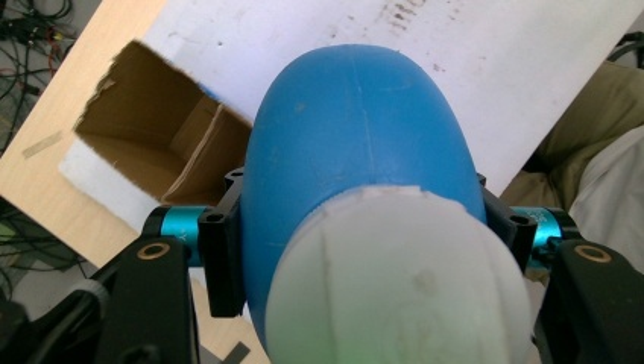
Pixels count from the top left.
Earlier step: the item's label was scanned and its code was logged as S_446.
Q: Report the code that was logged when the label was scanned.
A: S_446
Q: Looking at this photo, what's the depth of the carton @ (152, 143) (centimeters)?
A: 39.9
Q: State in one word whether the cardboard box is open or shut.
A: Open
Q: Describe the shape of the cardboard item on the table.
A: It is a box shape with straight sides and a hollow inside.
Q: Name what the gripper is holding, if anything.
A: A blue bottle with a whitish cap
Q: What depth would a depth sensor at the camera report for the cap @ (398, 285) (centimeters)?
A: 5.9
